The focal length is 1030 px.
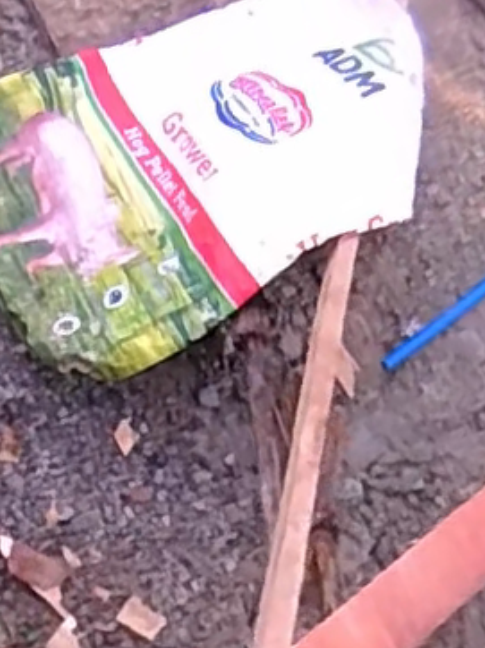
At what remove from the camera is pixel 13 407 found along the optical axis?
1691mm

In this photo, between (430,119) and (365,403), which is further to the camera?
(430,119)

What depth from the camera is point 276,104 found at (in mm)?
1751

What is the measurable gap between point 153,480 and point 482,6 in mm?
1118

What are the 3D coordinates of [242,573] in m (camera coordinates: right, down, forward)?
(-0.002, 0.393, 1.658)

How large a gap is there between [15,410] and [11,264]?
0.244 m

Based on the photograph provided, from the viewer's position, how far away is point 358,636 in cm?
123.8

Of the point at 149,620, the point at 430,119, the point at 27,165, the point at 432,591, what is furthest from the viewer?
the point at 430,119

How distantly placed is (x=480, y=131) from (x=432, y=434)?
588 mm

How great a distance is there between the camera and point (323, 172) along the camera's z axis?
5.465 ft

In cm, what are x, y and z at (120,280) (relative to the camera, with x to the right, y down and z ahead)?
(-19.9, -7.2, 167.3)

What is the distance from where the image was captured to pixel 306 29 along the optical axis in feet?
6.209

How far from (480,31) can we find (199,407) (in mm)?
917

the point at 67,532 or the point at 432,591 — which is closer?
the point at 432,591

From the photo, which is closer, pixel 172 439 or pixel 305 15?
pixel 172 439

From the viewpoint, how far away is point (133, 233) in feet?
5.723

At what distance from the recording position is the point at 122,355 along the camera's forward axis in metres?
1.608

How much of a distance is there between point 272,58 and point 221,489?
770mm

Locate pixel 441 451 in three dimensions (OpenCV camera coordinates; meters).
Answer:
(0.327, 0.211, 1.760)

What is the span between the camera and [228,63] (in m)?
1.873

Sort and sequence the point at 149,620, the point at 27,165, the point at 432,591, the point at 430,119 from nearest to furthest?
the point at 432,591 < the point at 149,620 < the point at 27,165 < the point at 430,119

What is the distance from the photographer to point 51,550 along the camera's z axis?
1.608m

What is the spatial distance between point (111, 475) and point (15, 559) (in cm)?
20.1
